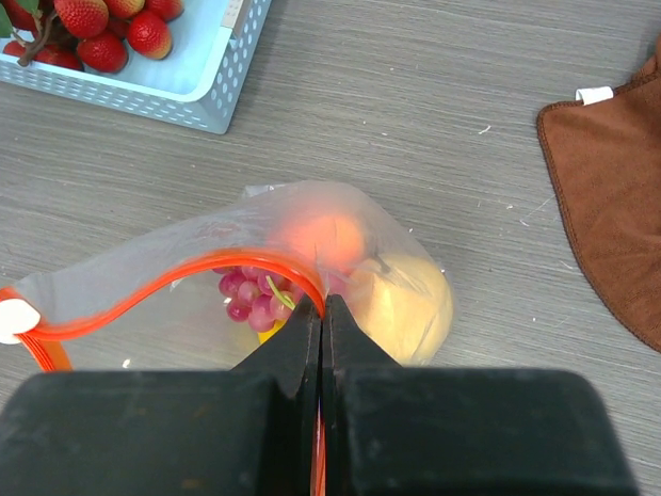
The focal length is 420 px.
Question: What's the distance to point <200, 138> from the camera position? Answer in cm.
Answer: 39.5 cm

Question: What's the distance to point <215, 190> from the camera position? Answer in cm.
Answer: 38.6 cm

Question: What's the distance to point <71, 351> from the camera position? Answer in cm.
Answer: 37.3 cm

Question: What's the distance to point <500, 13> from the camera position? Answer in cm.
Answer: 38.9 cm

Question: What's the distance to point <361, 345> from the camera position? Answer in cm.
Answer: 9.7 cm

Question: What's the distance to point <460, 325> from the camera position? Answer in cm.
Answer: 34.9 cm

